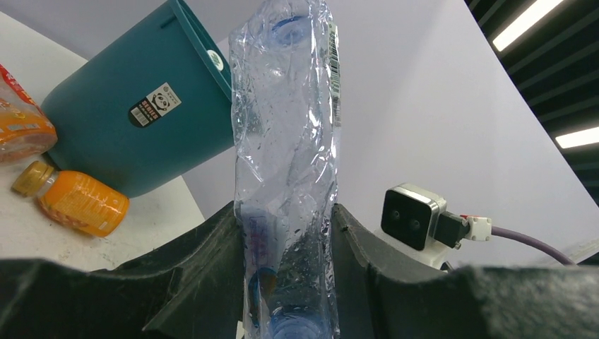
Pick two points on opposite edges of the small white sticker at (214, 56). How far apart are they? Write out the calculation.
Real size: about 2.8 cm
Edge pixels: (211, 50), (222, 69)
Apparent size = sqrt((222 - 211)^2 + (69 - 50)^2) = 22 px
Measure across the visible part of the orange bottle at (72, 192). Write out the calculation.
Real size: about 6.3 cm
Edge pixels: (57, 220), (83, 174)
Apparent size = sqrt((83 - 57)^2 + (220 - 174)^2) = 53 px
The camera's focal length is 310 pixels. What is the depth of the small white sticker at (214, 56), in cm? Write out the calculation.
Distance = focal length * real size / apparent size = 310 * 2.8 / 22 = 39.5 cm
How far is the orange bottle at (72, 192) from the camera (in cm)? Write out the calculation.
Distance = focal length * real size / apparent size = 310 * 6.3 / 53 = 36.8 cm
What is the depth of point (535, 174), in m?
0.79
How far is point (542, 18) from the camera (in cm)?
236.5
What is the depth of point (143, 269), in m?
0.07
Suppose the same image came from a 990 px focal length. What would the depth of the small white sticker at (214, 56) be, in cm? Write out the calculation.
Distance = focal length * real size / apparent size = 990 * 2.8 / 22 = 126.0 cm
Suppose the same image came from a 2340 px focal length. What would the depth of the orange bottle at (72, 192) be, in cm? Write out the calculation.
Distance = focal length * real size / apparent size = 2340 * 6.3 / 53 = 278.2 cm
